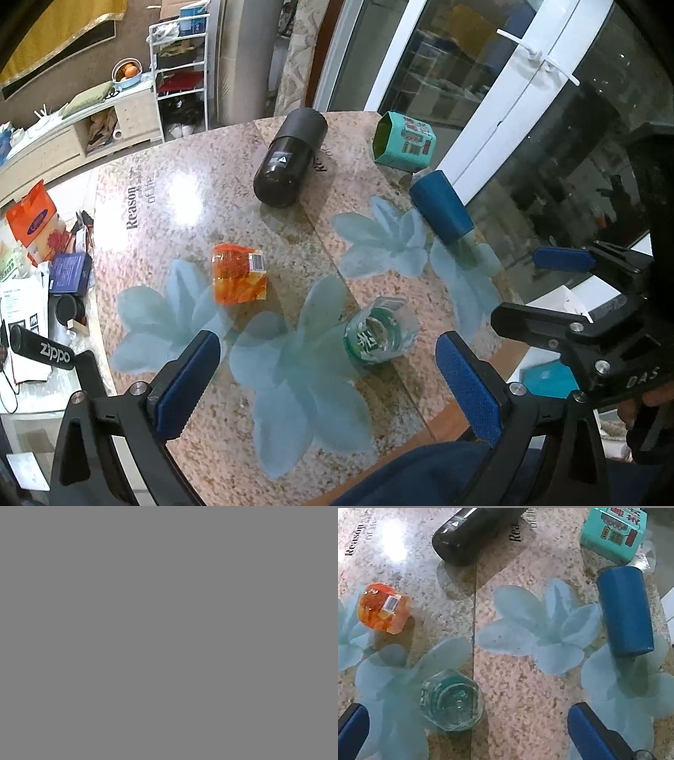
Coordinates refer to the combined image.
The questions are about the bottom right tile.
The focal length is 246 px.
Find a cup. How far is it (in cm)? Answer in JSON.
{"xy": [452, 698], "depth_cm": 31.0}
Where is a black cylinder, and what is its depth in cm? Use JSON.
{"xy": [481, 523], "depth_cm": 33.6}
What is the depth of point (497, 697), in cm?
30.6
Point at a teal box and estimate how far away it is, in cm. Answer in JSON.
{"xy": [614, 528], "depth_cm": 29.4}
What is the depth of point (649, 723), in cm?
26.6
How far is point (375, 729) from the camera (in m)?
0.303
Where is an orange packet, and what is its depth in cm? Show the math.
Pixel: (384, 613)
Endpoints: (374, 630), (393, 588)
Span in pixels = sqrt((393 - 374)^2 + (630 - 588)^2) = 46 px
Physical span: about 6.2 cm
Distance from the camera = focal length * physical span / span in pixels = 246 * 6.2 / 46 = 33.2 cm
